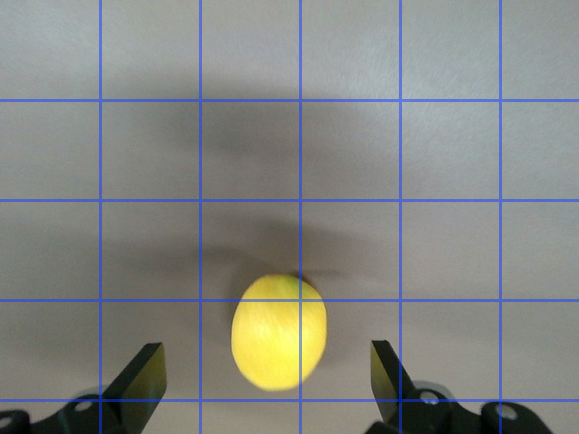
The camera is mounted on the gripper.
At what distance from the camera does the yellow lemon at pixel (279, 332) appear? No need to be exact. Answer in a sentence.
The range from the camera to the yellow lemon at pixel (279, 332) is 20 cm.
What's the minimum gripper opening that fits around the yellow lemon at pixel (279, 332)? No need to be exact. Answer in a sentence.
For the yellow lemon at pixel (279, 332), the width is 6 cm.
